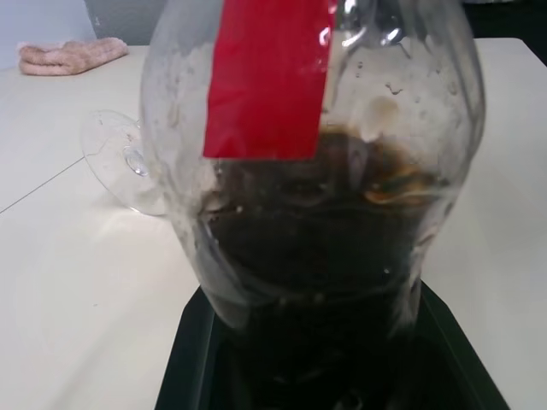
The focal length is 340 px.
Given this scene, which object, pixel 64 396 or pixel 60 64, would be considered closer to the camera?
pixel 64 396

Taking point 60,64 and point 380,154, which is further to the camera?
point 60,64

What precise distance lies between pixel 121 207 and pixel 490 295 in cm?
22.9

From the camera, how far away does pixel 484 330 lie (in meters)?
0.15

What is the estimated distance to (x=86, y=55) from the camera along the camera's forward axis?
0.56 meters

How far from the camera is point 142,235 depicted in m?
0.21

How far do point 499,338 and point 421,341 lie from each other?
0.11 metres

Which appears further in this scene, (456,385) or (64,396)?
(64,396)

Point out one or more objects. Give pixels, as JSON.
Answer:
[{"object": "red label strip", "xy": [269, 77]}, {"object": "bottle", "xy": [358, 145]}]

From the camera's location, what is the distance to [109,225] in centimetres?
22.4

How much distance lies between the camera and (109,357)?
14.8 cm

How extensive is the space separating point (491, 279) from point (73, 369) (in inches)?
7.84

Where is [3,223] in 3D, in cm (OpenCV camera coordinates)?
(-19.2, 1.2, 23.6)

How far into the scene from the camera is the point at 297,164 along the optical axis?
0.12 metres

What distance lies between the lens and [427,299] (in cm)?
7.2

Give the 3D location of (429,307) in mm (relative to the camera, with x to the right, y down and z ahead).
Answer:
(32, 21, 69)

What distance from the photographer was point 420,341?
66mm

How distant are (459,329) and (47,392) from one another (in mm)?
156
